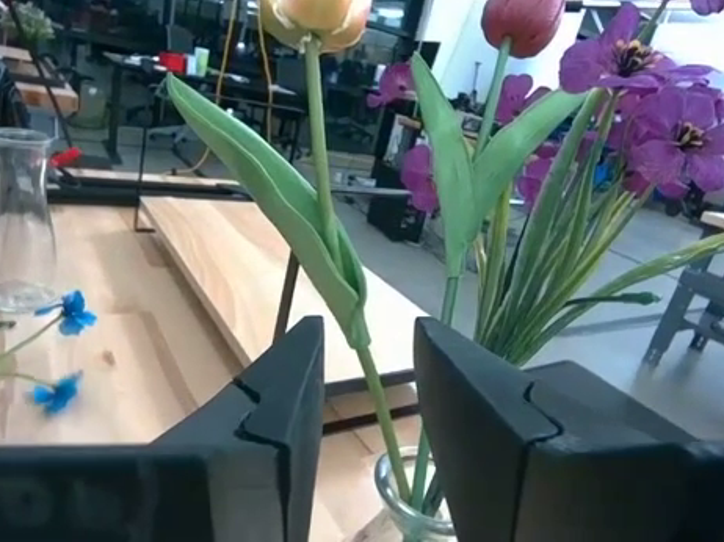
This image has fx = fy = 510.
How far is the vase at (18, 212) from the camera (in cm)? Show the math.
Physical span ≈ 15.2 cm
Edge pixels: (18, 129), (18, 312)
Apparent span = 312 − 129 = 183 px
Depth = focal length × physical span ÷ apparent span = 510 × 15.2 ÷ 183 = 42.4 cm
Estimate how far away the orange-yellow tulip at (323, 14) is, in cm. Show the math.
Physical span ≈ 3.5 cm
Edge pixels: (260, 14), (367, 14)
Apparent span = 367 − 260 = 107 px
Depth = focal length × physical span ÷ apparent span = 510 × 3.5 ÷ 107 = 16.7 cm
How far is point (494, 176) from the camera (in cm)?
21.1
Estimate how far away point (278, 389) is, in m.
0.072
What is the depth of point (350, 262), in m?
0.172
